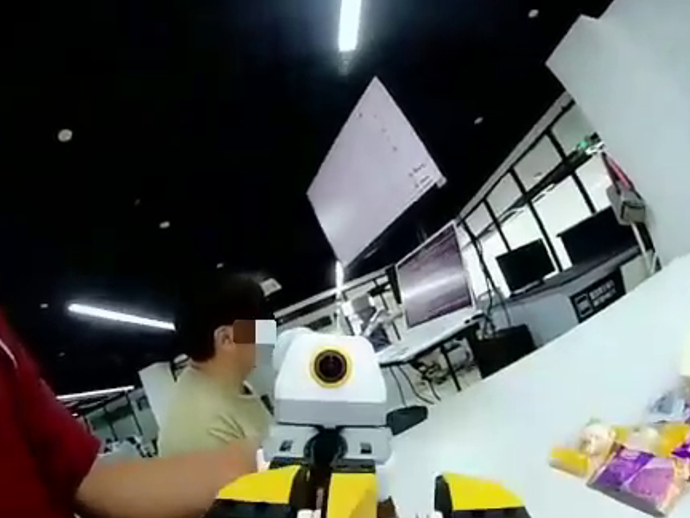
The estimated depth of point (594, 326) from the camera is 59.7 cm.
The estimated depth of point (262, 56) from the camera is 190.2 cm.
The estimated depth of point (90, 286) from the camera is 323.0 cm.
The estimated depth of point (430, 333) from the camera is 84.5 cm.
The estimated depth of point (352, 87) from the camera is 245.7 cm.
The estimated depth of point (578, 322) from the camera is 180.9 cm.
